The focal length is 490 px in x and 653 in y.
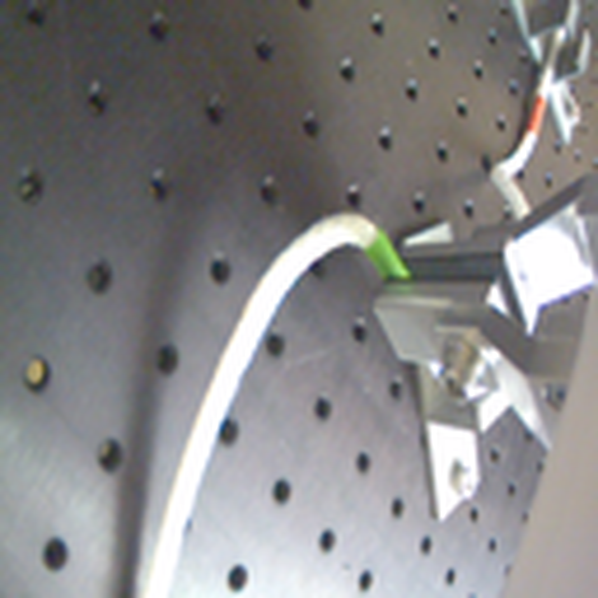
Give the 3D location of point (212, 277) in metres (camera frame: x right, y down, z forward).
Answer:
(-0.024, -0.004, 0.141)

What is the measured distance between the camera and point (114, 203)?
12.1 centimetres

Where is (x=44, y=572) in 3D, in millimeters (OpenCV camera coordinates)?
(-63, 52, 106)

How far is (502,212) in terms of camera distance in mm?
225

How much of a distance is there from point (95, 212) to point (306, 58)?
8.1cm

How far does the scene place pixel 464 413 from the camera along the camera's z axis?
0.566 feet

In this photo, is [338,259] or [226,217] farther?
[338,259]

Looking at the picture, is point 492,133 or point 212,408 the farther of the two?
point 492,133

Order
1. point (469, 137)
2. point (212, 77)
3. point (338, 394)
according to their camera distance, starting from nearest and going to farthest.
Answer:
point (212, 77)
point (338, 394)
point (469, 137)

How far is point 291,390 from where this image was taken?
0.496ft

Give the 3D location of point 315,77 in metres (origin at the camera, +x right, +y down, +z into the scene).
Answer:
(0.007, -0.056, 0.160)

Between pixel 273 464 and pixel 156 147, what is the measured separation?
0.256 feet

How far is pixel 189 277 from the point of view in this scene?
0.133 m

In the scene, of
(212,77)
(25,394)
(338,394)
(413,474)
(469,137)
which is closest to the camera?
(25,394)

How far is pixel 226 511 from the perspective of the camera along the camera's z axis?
137mm

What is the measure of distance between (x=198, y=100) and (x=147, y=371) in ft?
0.194

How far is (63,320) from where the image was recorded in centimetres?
11.2

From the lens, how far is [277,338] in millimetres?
151

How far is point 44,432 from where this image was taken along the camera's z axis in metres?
0.109

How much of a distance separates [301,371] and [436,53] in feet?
0.412

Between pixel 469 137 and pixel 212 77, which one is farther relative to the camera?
pixel 469 137

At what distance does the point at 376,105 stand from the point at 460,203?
0.055 m
